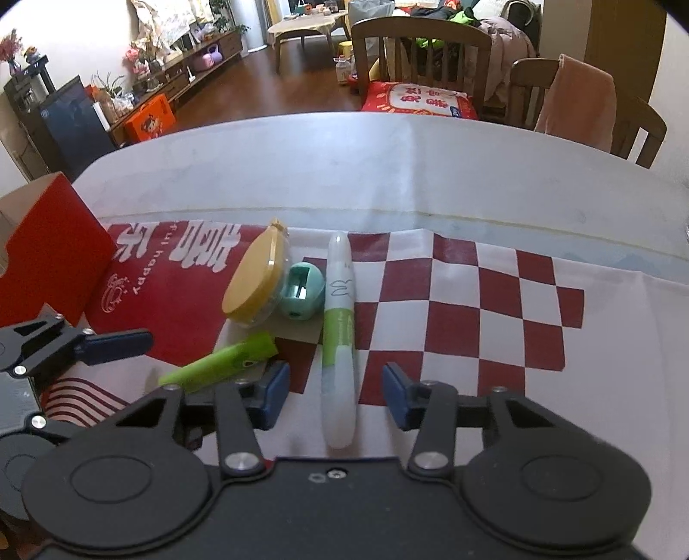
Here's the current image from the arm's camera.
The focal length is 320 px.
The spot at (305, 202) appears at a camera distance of 0.27 metres.
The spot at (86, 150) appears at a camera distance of 1.54 metres.
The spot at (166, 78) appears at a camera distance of 2.14 metres.
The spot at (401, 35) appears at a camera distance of 0.77 metres.
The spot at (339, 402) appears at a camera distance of 0.16 metres.
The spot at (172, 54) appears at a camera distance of 2.26 metres.
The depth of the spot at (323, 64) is 2.56 metres.
